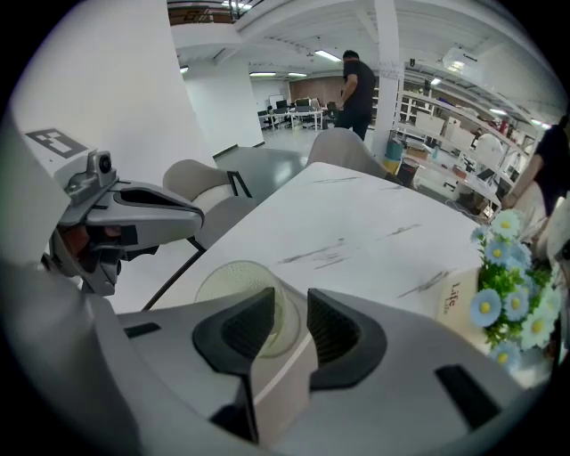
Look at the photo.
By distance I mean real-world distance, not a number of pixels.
Prompt: Say how far the spot at pixel [268, 256] is from the spot at pixel [356, 198]. Tell me briefly.
Response: Estimated: 257 millimeters.

Prompt: Give the depth of the spot at pixel [237, 141] relative to the camera. Tell me briefly.
Response: Roughly 3407 millimeters.

Prompt: What's the z-distance of the spot at pixel [268, 256] from the camera? Tell me briefly.
Response: Maybe 244 millimeters.

